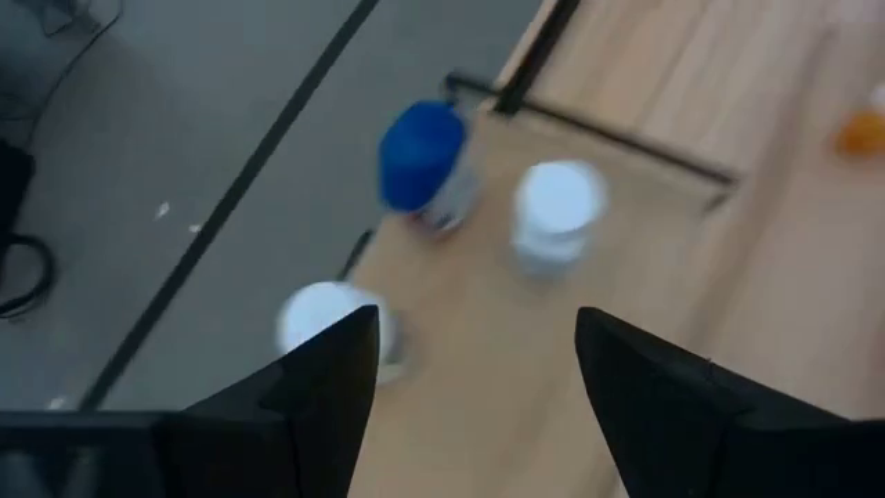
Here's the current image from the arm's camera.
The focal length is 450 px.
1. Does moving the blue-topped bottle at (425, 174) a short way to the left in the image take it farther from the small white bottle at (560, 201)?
yes
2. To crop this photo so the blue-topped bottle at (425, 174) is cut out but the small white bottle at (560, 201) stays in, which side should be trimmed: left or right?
left
